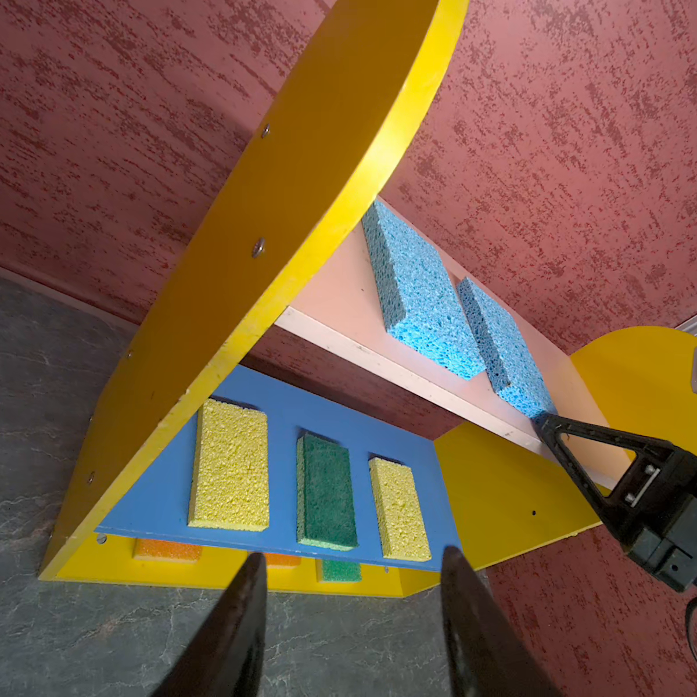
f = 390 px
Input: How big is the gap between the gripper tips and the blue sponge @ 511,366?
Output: approx. 24.0 centimetres
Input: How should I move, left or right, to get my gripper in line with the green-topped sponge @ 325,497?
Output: left
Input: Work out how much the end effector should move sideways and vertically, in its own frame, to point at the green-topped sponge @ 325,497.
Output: 2.9 centimetres to the left and 25.7 centimetres down
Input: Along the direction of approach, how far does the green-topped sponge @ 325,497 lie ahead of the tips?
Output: approx. 26.7 centimetres
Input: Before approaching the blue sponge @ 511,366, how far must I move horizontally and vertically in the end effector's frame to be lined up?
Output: 12.3 centimetres to the right and 5.9 centimetres down
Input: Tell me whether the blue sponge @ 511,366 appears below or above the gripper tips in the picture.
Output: above
